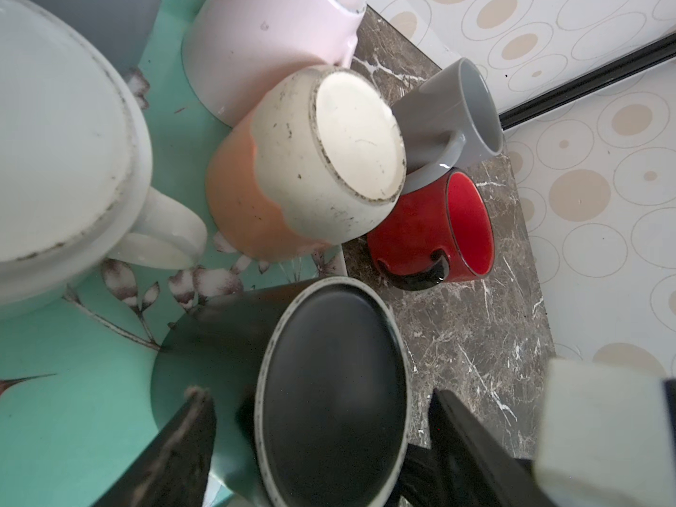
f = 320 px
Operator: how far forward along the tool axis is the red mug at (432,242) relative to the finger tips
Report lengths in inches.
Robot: 6.1
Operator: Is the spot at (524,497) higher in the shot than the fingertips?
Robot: no
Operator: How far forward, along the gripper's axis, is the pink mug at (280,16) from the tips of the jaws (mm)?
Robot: 128
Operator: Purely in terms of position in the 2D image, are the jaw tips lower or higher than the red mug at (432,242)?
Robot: lower
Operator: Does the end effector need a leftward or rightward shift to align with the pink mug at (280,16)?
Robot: left
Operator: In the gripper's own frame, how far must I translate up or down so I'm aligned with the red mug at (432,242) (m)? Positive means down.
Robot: 0.034
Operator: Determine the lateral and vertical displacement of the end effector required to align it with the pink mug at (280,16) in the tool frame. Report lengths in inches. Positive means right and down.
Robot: (-0.8, -4.1)
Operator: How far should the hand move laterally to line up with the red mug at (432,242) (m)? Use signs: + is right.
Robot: 0.088
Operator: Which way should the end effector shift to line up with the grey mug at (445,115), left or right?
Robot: right
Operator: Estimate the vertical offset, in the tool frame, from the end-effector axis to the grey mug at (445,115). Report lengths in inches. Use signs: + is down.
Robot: -2.0
